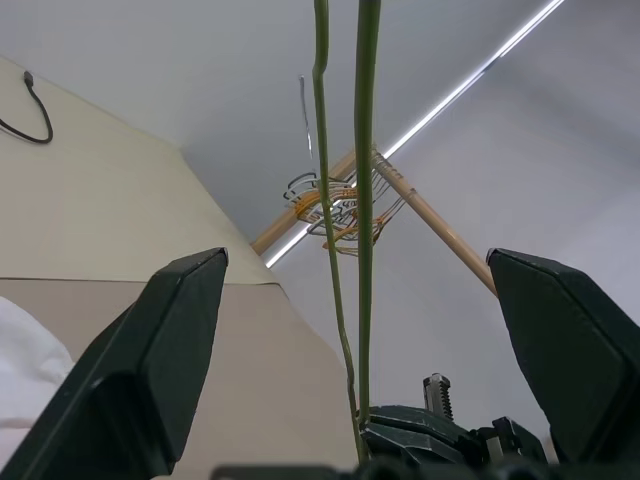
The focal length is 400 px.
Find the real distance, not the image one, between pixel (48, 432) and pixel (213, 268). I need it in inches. About 1.9 inches, straight-line.
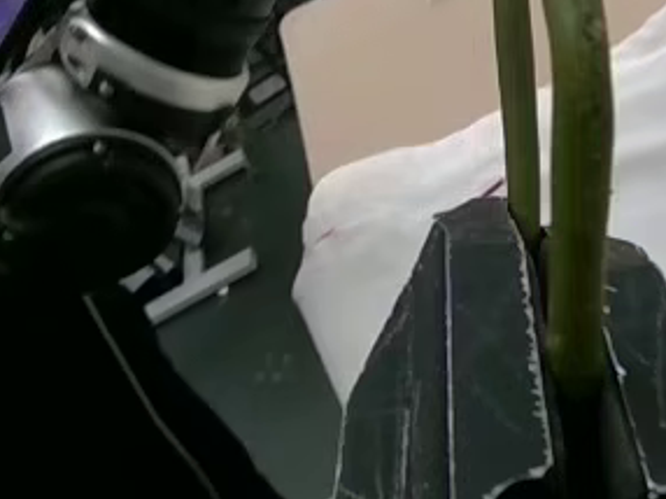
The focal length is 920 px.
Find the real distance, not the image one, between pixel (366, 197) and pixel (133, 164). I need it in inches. About 5.2 inches, straight-line.
